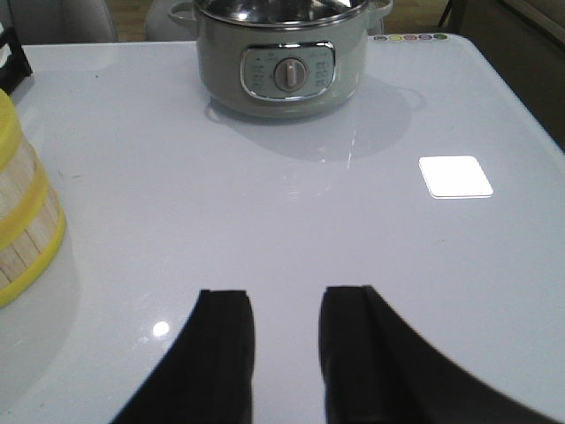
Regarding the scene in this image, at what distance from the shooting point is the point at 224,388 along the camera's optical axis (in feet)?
0.251

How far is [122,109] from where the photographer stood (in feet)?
2.106

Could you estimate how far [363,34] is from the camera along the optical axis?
580 mm

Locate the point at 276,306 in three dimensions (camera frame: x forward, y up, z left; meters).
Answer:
(0.395, -0.085, 0.006)

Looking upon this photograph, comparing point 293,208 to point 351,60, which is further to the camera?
point 351,60

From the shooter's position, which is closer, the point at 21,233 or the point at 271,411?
the point at 271,411

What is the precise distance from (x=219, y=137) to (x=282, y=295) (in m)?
0.271

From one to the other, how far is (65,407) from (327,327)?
1.046 ft

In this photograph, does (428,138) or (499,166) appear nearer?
(499,166)

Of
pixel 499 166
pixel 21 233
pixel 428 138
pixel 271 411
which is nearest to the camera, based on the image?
pixel 271 411

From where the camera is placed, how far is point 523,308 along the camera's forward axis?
39.7 cm

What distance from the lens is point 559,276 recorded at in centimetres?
42.2

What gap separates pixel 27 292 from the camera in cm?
41.1

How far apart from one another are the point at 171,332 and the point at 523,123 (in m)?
0.540

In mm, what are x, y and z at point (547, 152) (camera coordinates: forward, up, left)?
(562, 76, -339)

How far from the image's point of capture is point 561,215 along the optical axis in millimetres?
481

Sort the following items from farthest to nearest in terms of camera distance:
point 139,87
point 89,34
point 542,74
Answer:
point 542,74
point 89,34
point 139,87

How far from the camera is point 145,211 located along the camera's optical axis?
48.7 centimetres

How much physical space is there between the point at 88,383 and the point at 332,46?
44.2cm

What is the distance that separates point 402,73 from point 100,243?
535 millimetres

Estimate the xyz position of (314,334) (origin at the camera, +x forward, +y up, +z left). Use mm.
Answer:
(376, -105, -27)

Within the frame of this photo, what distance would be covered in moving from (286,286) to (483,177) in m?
0.286

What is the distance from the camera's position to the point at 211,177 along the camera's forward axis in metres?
0.527
